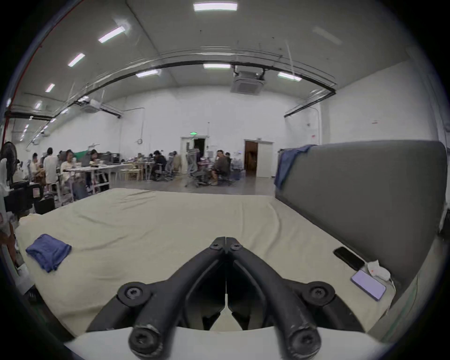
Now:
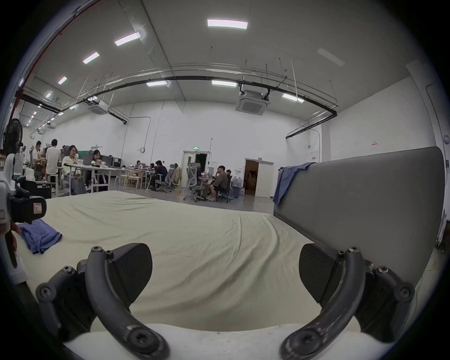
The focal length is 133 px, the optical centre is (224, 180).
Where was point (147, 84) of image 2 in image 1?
[137, 76]
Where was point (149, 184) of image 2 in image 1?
[150, 175]
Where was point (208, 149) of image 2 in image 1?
[206, 134]
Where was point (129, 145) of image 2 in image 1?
[125, 139]
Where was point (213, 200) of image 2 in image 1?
[215, 184]
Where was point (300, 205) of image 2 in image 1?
[301, 189]
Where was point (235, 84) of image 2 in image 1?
[229, 66]
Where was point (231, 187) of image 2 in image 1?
[232, 170]
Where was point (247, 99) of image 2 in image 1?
[241, 80]
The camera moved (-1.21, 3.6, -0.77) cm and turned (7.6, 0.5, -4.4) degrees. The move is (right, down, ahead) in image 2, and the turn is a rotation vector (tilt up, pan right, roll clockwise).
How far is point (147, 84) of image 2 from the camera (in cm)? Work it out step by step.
Same point in image 1: (137, 76)
Lens distortion: too large to triangulate
Estimated depth ≈ 518.5 cm
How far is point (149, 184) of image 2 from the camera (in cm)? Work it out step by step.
Same point in image 1: (150, 175)
Lens distortion: too large to triangulate
Estimated depth ≈ 472.6 cm
